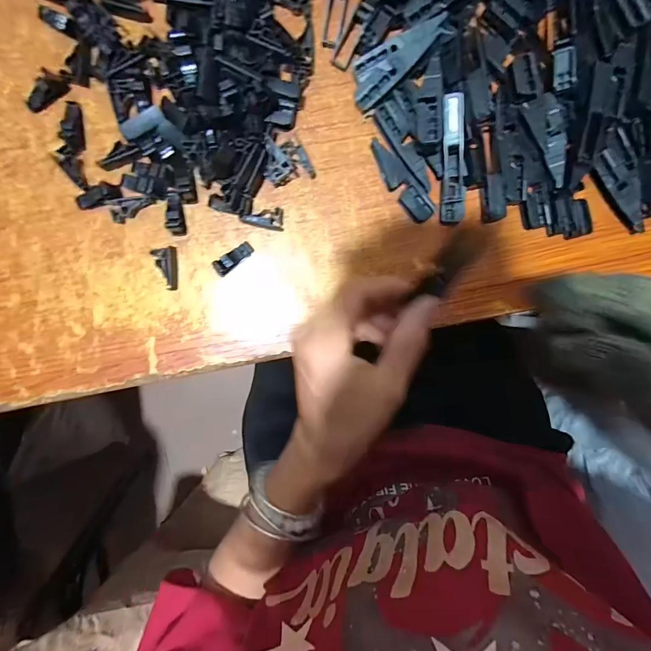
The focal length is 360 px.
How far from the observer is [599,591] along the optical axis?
0.240 m

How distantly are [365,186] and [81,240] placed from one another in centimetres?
20.5

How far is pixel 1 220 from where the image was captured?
248mm

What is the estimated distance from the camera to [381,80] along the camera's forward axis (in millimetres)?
243

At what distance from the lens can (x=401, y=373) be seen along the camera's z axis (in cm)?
19.0

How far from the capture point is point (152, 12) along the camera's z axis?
24.0 centimetres

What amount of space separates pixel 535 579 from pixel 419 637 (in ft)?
0.217

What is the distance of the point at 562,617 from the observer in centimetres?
16.2

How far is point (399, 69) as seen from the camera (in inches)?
9.44

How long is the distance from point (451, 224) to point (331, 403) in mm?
163

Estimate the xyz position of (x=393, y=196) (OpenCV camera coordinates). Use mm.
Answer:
(49, -95, 261)

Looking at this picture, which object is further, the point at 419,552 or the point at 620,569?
the point at 620,569

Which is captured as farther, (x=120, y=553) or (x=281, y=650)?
(x=120, y=553)

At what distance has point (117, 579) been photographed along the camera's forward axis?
625 mm

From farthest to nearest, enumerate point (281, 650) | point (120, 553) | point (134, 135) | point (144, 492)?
point (144, 492) → point (120, 553) → point (134, 135) → point (281, 650)

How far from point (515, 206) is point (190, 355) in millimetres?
267

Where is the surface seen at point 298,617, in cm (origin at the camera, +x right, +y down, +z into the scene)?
(-1.7, 17.7, 21.6)

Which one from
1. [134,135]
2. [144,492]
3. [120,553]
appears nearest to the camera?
[134,135]

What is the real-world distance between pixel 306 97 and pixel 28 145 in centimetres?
19.4

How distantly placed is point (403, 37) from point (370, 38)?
0.021m

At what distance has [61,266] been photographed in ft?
0.826

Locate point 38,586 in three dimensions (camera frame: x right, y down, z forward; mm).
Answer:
(-409, 372, 509)

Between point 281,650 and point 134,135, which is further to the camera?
point 134,135
